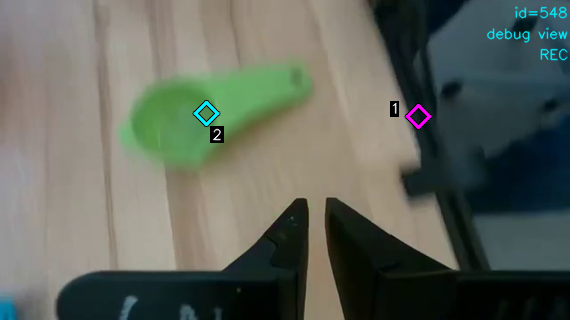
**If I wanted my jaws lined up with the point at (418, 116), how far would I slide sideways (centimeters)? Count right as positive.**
9

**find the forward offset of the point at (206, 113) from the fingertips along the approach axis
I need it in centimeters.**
10

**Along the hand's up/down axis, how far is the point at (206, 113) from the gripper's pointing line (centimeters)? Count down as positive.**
-2

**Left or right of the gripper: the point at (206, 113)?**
left

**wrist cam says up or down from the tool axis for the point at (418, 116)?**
up

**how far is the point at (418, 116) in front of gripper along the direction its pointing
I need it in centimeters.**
12

